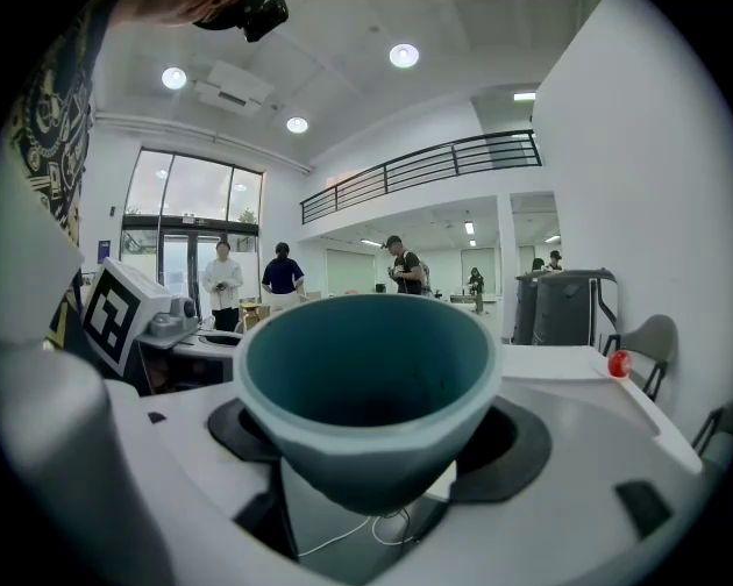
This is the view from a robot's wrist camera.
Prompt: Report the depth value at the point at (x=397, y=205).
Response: It's 335.2 cm away.

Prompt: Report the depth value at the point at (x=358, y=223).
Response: It's 405.1 cm away.

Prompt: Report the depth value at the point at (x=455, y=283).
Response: It's 654.8 cm away.

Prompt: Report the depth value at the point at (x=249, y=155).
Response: It's 366.8 cm away.

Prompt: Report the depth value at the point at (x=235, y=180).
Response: It's 380.1 cm away.

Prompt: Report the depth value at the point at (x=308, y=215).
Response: It's 516.8 cm away.

